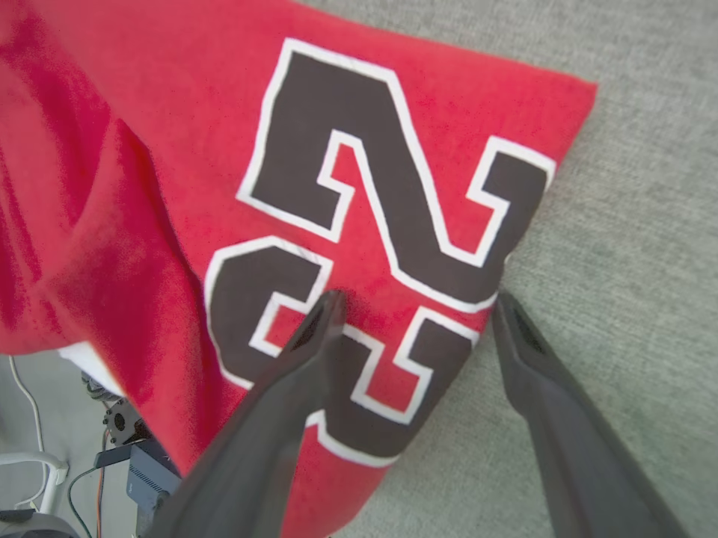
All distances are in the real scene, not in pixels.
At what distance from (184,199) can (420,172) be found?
0.267 ft

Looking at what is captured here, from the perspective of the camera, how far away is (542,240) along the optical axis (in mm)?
92

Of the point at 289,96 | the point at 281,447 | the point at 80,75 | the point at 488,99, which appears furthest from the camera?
the point at 80,75

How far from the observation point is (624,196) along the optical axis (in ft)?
0.265

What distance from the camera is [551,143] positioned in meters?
0.084

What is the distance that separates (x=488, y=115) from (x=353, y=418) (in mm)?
91

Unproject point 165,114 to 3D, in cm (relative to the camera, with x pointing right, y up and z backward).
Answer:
(-6.5, 5.2, -12.9)

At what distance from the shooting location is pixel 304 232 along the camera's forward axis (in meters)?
0.113

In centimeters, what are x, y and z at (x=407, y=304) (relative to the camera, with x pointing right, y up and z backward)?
(1.4, -1.0, -10.3)

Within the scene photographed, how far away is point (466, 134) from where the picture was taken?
9.2 cm

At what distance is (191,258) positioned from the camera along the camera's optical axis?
0.129m

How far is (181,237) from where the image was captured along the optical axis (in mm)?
131

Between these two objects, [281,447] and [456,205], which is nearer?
[281,447]

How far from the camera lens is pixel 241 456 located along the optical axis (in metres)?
0.064

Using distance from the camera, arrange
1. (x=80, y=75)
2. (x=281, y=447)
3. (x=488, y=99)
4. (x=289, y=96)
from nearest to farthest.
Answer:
(x=281, y=447) < (x=488, y=99) < (x=289, y=96) < (x=80, y=75)

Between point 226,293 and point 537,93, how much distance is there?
0.107 m

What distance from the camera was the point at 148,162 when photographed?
0.139 m

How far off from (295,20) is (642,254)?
0.378 ft

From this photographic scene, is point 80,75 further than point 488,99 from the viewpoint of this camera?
Yes

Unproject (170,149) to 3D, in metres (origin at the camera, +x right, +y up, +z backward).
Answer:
(-0.063, 0.040, -0.130)

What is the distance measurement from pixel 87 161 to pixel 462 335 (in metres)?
0.154

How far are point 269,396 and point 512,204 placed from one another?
0.072 m

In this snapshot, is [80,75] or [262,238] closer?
[262,238]
